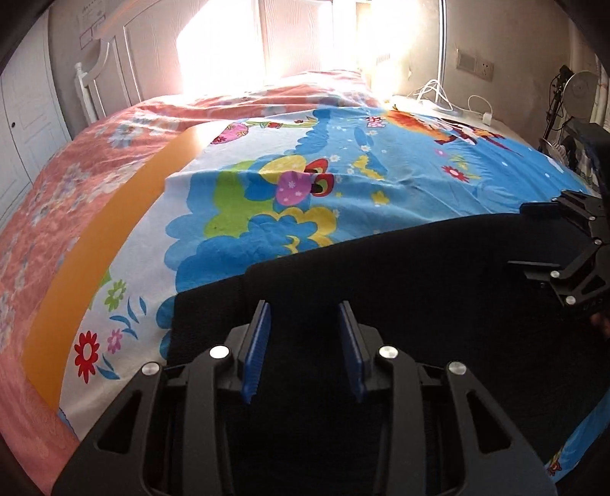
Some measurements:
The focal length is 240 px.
Query: Give a pixel on a cartoon-print sheet, and its distance along the optical axis in mm.
Result: x=343, y=183, 240 mm
Query: Using depth, how far is the surface at x=338, y=307 from the surface at x=436, y=354?
Result: 64 mm
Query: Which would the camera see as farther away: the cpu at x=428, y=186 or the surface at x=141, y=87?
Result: not found
